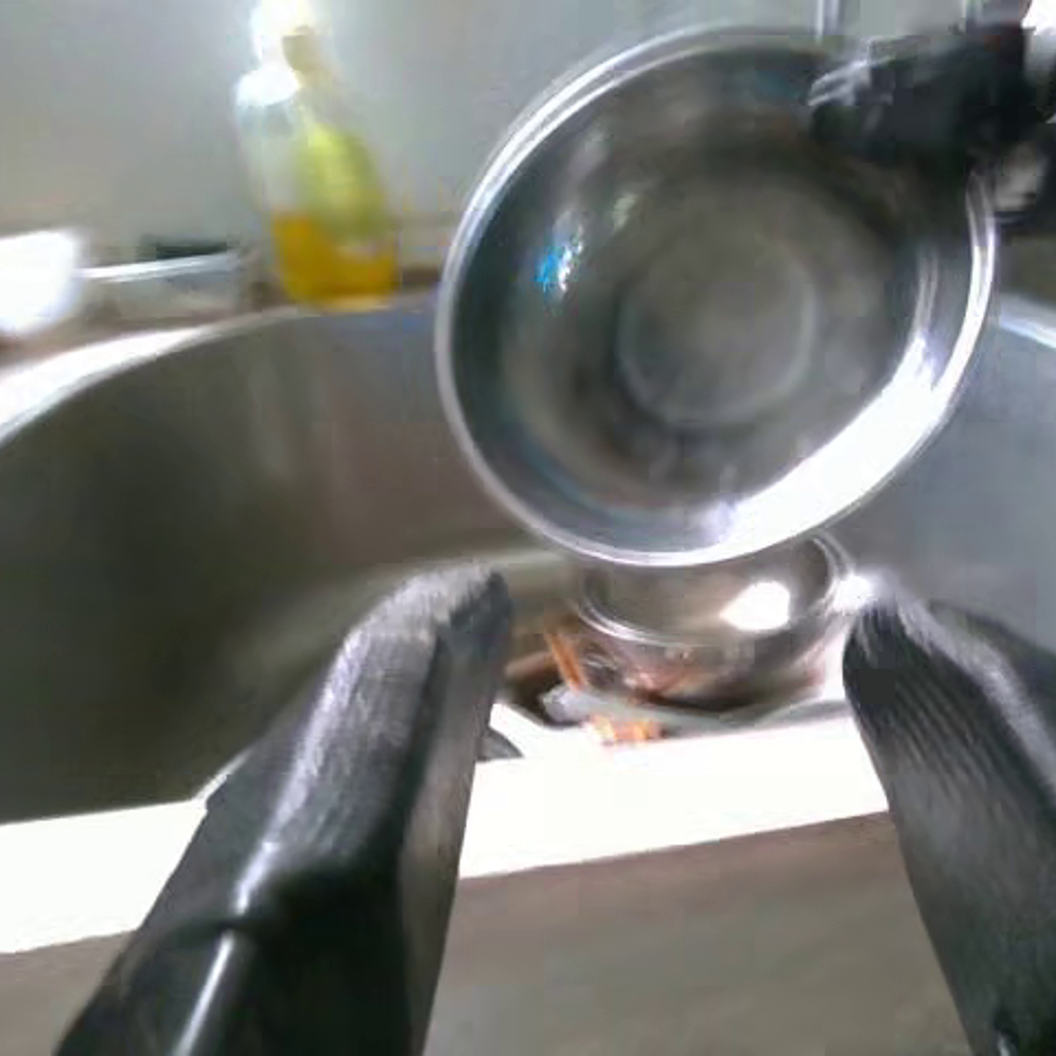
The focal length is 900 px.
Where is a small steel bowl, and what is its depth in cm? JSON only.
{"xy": [709, 320], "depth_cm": 27.4}
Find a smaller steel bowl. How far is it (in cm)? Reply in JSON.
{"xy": [724, 636], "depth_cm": 47.2}
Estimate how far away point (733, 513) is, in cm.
25.7
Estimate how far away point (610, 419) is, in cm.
27.4
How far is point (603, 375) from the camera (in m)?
0.275
